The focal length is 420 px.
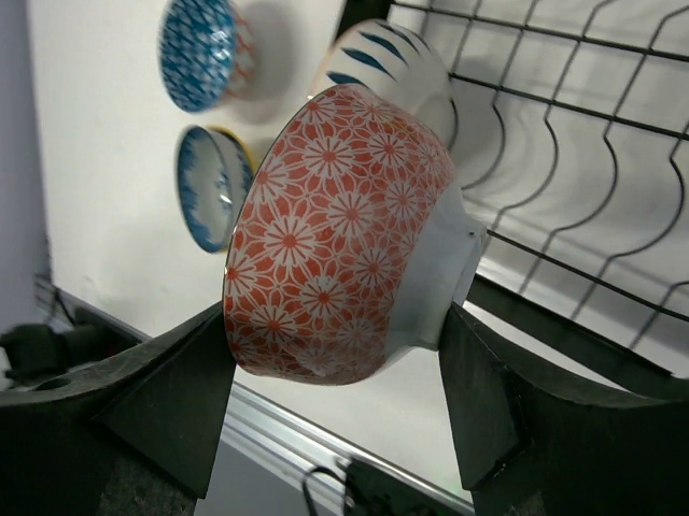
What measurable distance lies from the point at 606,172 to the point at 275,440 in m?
0.43

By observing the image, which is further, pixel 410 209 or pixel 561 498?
pixel 410 209

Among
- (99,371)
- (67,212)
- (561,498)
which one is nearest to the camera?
(561,498)

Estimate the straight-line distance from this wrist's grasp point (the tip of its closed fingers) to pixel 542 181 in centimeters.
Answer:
20.3

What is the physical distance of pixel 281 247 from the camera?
11.2cm

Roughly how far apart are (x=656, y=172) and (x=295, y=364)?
0.25 m

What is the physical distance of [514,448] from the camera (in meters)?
0.08

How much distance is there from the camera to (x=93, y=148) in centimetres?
65.6

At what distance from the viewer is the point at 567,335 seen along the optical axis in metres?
0.29

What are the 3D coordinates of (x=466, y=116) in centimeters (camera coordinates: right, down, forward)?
(8.4, -10.2, 31.0)

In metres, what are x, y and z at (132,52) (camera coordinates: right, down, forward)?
(-0.292, -0.270, 0.556)

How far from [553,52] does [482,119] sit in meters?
0.06

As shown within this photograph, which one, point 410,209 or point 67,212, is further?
point 67,212

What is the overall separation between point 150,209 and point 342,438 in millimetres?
398

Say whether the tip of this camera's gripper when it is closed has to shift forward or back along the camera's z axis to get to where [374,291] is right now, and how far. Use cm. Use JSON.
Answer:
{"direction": "back", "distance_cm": 3.3}

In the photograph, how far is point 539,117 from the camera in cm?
28.2

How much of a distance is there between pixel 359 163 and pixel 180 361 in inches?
2.64

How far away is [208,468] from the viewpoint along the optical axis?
0.384 feet

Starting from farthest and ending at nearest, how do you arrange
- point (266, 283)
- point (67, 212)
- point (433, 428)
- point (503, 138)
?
point (67, 212)
point (433, 428)
point (503, 138)
point (266, 283)

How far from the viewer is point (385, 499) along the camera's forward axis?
400mm

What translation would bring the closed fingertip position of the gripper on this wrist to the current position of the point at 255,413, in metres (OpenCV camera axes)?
(-0.111, 0.170, 0.355)

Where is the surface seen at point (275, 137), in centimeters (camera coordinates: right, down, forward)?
(-7.9, -12.0, 42.8)

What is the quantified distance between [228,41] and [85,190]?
0.42 meters

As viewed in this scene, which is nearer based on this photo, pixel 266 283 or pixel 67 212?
pixel 266 283

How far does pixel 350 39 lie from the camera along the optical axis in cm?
23.7

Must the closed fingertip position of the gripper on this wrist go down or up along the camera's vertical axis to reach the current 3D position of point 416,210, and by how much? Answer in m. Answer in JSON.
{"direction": "up", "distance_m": 0.031}

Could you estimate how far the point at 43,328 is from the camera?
0.62 meters
